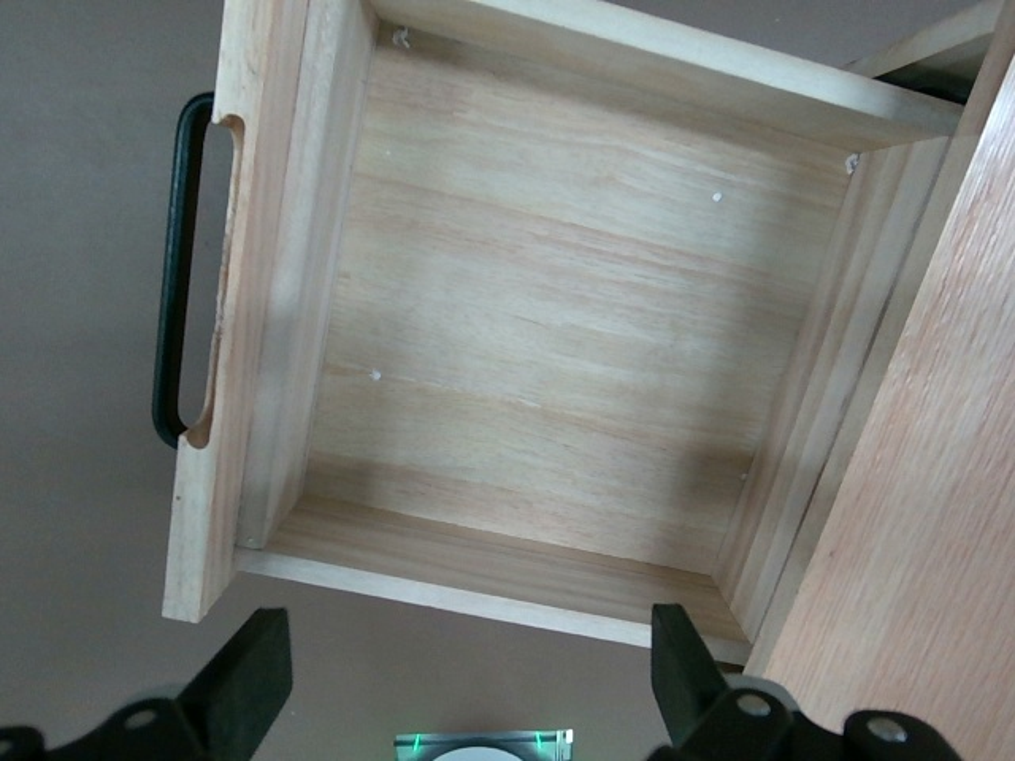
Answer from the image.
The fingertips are 0.41m off the work surface.
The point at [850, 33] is 0.00m above the work surface.
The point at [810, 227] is 0.21m above the work surface.
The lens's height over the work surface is 0.56m.
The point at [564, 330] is 0.21m above the work surface.
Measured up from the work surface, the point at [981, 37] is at 0.31m.
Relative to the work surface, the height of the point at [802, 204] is 0.21m.
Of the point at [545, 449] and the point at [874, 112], the point at [545, 449] is lower.
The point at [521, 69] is 0.21m above the work surface.
